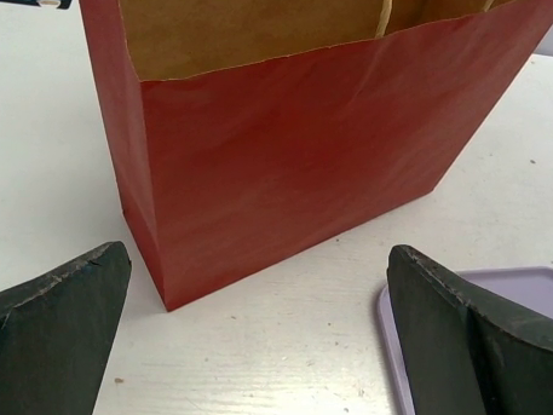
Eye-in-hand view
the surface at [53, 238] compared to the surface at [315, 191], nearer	the surface at [315, 191]
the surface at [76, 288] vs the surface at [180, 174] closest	the surface at [76, 288]
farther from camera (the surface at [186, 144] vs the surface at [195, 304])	the surface at [195, 304]
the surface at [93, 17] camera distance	9.9 in
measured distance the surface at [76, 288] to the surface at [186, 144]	5.3 in
